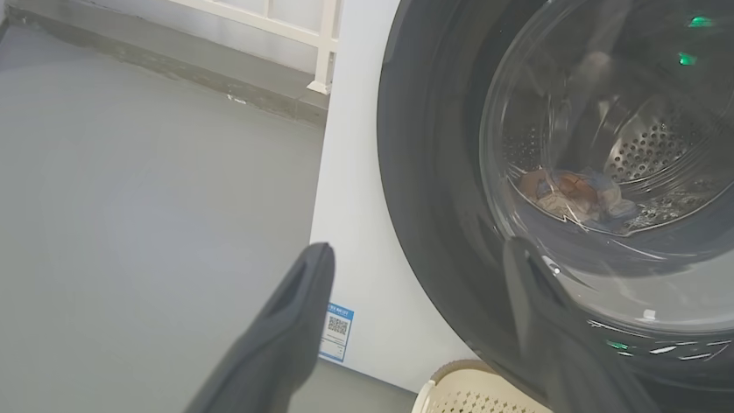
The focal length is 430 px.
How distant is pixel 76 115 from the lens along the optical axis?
114.5 centimetres

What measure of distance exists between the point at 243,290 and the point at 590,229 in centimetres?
55.1

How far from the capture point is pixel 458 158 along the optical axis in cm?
39.9

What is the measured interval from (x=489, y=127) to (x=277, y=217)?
2.033ft

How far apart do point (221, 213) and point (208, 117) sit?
0.440m

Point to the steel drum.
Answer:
[658, 150]

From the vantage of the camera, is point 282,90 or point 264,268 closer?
point 264,268

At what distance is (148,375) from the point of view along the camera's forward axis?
591 millimetres

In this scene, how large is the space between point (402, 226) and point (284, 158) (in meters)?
0.745

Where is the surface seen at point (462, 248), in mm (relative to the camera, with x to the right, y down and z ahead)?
(98, 44, 426)

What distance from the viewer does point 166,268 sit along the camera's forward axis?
761 mm

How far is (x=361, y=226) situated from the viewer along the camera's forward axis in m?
0.488

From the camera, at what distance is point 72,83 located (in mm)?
1294

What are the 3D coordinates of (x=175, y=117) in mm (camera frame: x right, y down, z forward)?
(-505, -238, 1223)

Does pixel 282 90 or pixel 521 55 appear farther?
pixel 282 90

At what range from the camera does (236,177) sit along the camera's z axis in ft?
3.376

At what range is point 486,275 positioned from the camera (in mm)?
431

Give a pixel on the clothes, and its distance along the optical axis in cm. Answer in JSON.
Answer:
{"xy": [570, 192], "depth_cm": 49.1}
